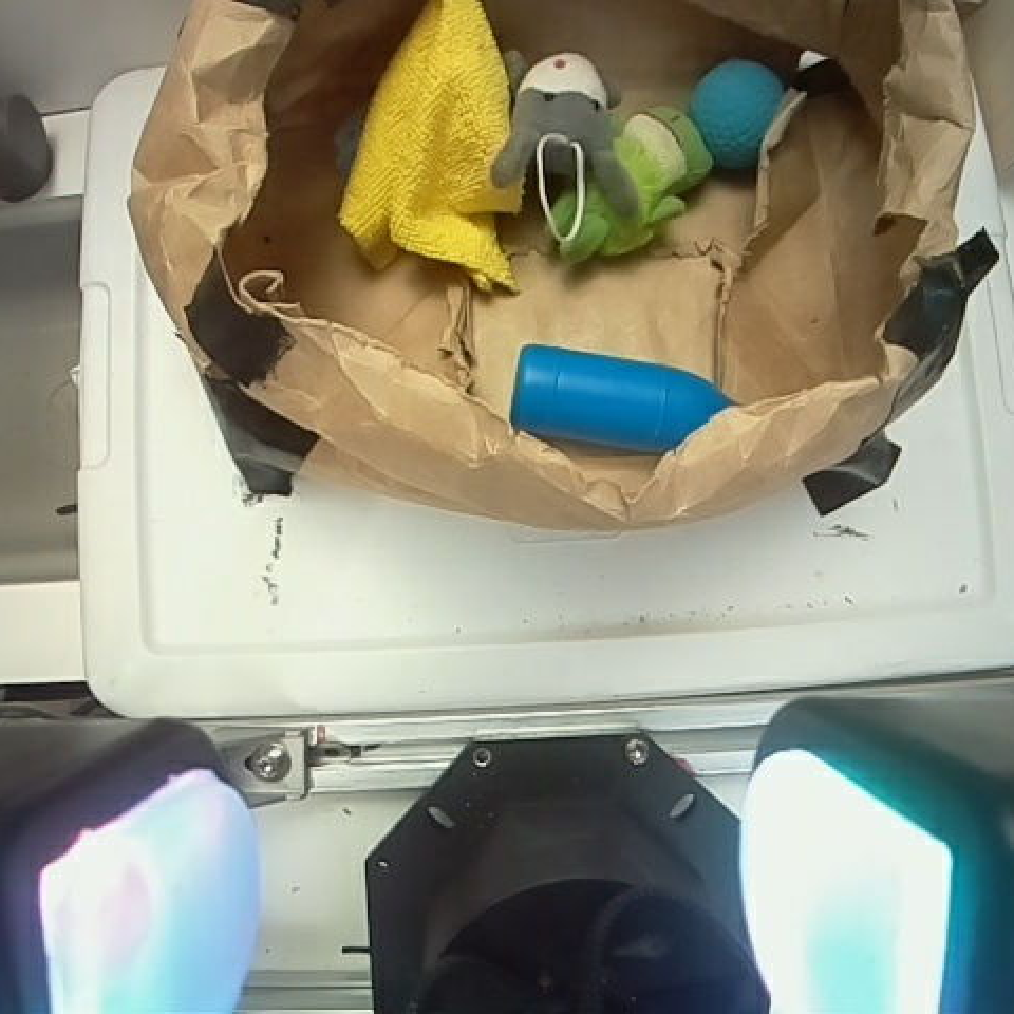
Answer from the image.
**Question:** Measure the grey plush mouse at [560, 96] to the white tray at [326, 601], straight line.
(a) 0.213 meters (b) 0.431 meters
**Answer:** a

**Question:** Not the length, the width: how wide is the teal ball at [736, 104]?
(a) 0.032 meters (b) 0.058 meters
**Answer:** a

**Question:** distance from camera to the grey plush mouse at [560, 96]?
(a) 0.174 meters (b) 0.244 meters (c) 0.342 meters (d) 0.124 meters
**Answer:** b

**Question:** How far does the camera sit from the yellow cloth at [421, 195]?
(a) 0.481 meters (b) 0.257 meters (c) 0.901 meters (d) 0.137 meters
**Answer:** b

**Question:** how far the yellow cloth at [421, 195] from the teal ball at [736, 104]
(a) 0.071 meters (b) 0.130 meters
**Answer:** b

